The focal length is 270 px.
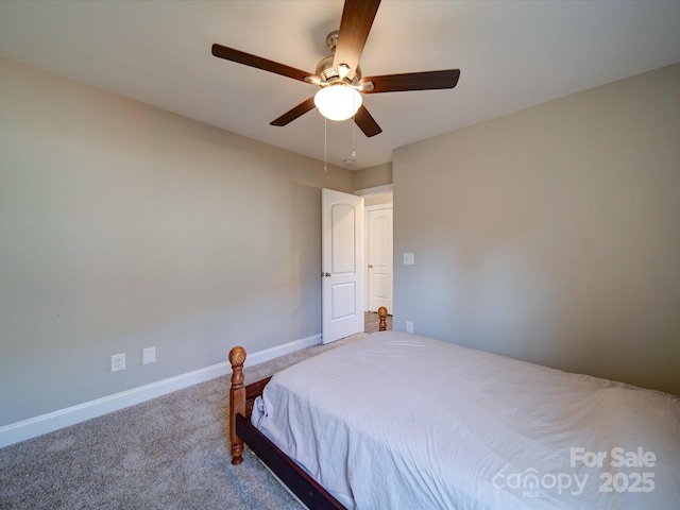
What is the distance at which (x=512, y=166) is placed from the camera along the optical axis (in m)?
2.45

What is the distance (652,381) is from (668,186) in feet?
4.34

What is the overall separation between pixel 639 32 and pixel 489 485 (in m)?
2.41

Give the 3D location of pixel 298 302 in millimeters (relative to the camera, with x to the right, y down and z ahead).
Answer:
(-534, 601, 3496)

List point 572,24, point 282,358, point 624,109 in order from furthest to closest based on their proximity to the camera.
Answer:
point 282,358, point 624,109, point 572,24

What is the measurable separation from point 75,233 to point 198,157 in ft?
3.73

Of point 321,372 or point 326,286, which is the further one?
point 326,286

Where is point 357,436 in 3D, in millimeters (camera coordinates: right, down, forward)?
(69, 716, 1087)

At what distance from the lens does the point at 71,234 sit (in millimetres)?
1992

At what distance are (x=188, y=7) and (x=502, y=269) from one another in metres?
2.86

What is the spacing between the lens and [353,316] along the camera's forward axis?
4047 mm

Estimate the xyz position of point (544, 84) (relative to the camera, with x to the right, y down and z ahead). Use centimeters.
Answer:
(151, -126, 203)

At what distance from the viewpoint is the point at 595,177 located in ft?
6.77

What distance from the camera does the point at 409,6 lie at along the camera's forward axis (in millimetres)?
1385

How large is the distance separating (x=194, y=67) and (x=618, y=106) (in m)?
2.99

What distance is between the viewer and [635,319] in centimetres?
193

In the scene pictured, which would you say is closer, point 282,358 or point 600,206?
point 600,206

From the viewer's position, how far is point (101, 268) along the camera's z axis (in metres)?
2.12

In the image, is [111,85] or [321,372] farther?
[111,85]

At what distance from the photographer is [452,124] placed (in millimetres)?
2658

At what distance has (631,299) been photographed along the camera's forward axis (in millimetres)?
1948

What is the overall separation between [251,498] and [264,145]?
3.07m

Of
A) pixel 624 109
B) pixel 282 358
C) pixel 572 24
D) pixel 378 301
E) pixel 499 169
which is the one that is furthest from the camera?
pixel 378 301
